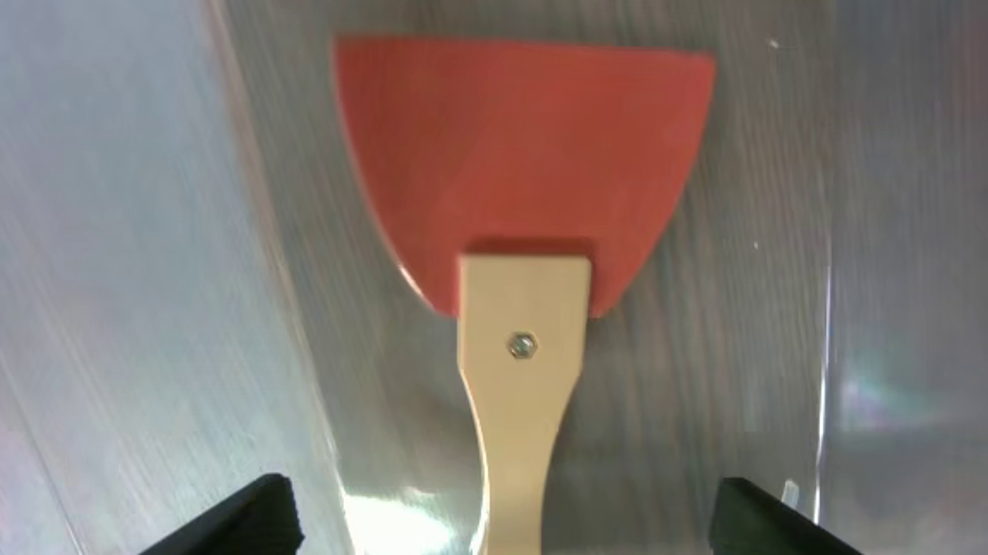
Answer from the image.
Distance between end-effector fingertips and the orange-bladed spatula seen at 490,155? 7.9 centimetres
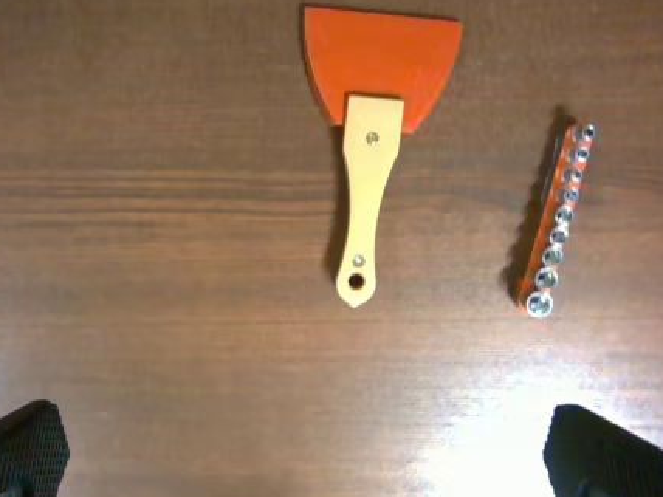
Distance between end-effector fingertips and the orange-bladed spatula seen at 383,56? 26.7 centimetres
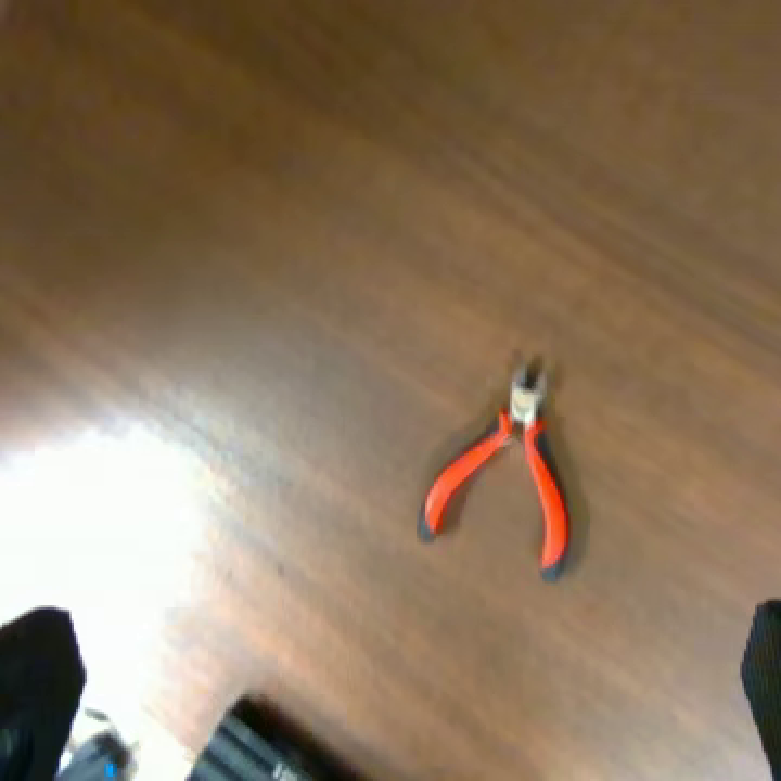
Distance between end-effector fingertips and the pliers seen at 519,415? 26.3 centimetres
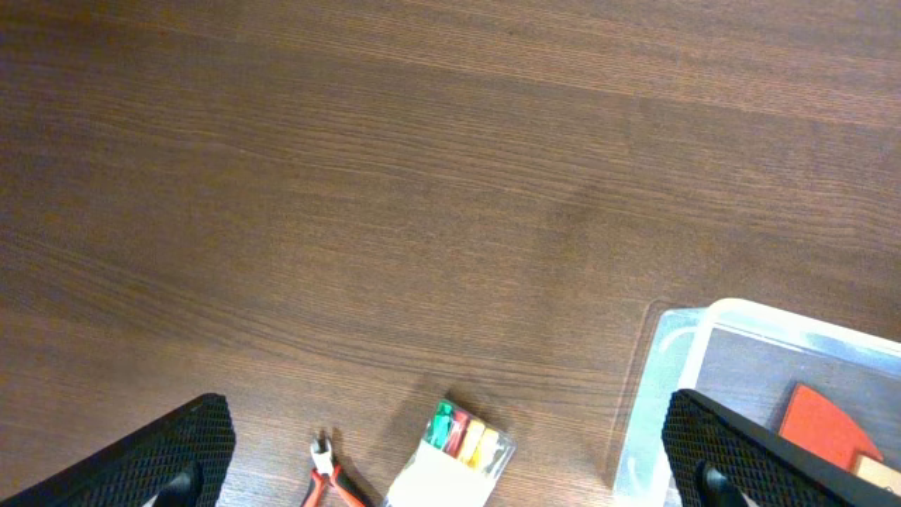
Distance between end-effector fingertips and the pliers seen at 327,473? 33.2 centimetres
